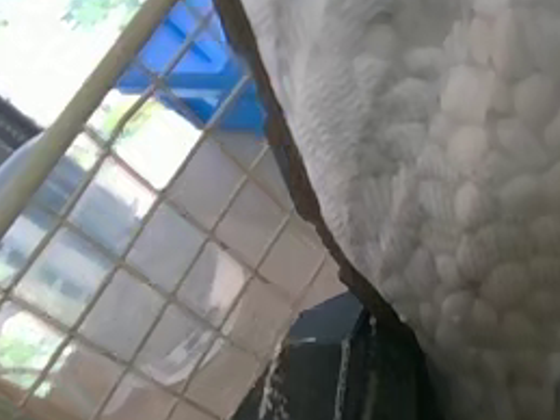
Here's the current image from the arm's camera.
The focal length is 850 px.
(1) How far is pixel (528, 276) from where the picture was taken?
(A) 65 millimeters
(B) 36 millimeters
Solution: (A)
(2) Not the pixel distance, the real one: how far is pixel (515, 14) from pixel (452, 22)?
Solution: 6 millimeters
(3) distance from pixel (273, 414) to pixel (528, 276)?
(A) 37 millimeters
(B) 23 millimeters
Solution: (B)
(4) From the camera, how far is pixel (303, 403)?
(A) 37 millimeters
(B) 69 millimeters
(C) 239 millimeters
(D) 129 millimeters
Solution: (B)
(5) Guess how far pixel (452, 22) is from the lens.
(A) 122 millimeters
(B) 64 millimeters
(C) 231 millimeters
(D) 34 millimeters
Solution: (B)
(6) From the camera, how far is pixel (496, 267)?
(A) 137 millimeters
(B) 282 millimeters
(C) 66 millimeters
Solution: (C)
